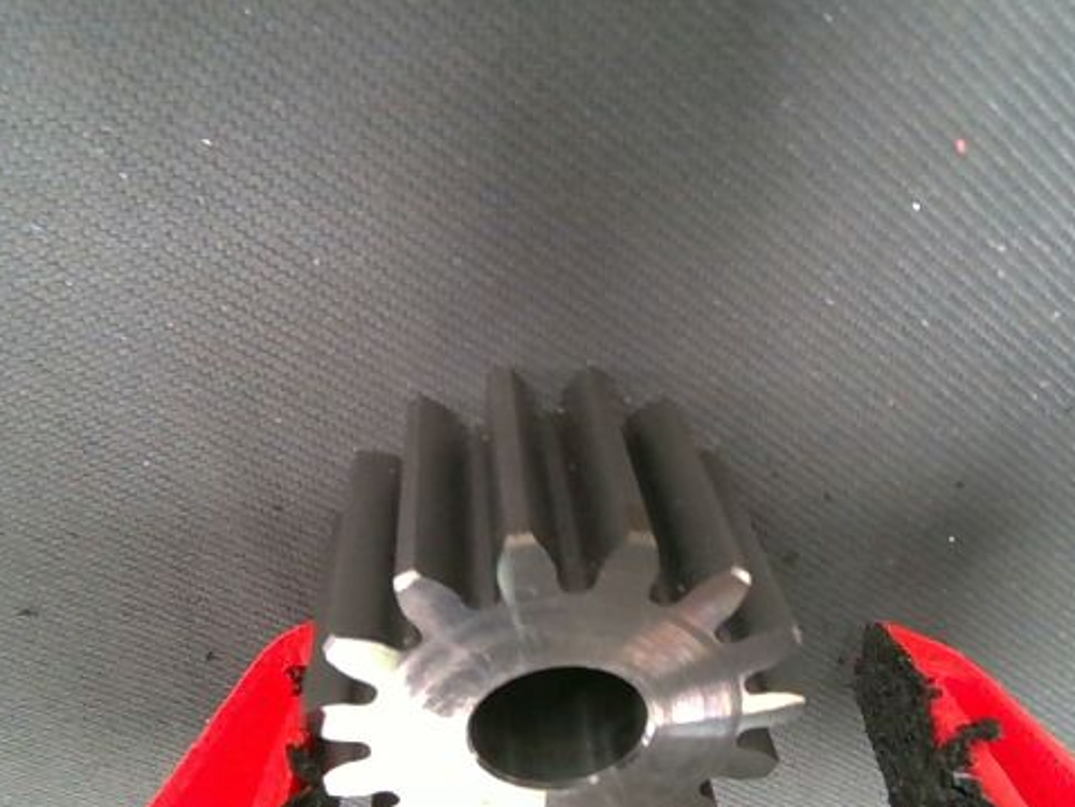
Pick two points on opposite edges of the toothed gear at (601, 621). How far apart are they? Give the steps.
Physical span ≈ 3.9 cm
Edge pixels: (318, 621), (792, 621)
Span in pixels = 792 − 318 = 474 px
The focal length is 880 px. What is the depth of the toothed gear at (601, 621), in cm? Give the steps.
Distance = focal length × physical span ÷ span in pixels = 880 × 3.9 ÷ 474 = 7.2 cm
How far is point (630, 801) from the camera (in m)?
0.080
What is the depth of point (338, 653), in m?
0.068
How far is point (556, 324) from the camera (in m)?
0.080
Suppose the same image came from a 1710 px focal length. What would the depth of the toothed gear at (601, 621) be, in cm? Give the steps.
Distance = focal length × physical span ÷ span in pixels = 1710 × 3.9 ÷ 474 = 14.1 cm
